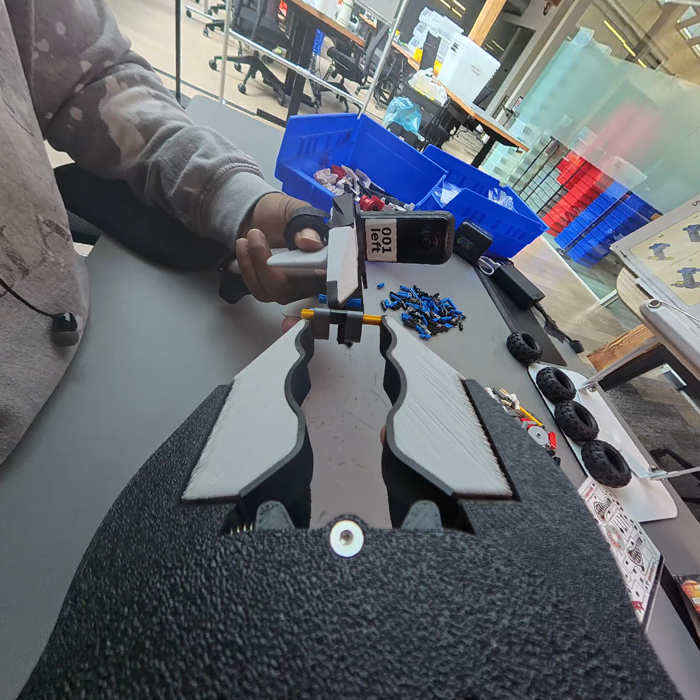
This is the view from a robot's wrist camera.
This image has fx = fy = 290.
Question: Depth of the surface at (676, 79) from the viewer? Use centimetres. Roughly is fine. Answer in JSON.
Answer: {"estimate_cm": 325}

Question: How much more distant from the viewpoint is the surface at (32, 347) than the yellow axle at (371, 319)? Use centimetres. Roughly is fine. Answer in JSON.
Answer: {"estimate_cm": 4}

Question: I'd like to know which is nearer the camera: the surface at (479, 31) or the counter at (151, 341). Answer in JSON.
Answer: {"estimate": "counter at (151, 341)"}

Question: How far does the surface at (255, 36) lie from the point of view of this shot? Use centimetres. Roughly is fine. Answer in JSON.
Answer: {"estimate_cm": 237}

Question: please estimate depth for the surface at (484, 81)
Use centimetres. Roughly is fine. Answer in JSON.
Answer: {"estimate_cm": 357}

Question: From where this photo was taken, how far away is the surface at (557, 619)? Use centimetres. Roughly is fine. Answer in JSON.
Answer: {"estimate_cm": 4}

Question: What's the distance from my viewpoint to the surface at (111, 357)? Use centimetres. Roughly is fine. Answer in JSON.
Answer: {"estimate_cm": 22}

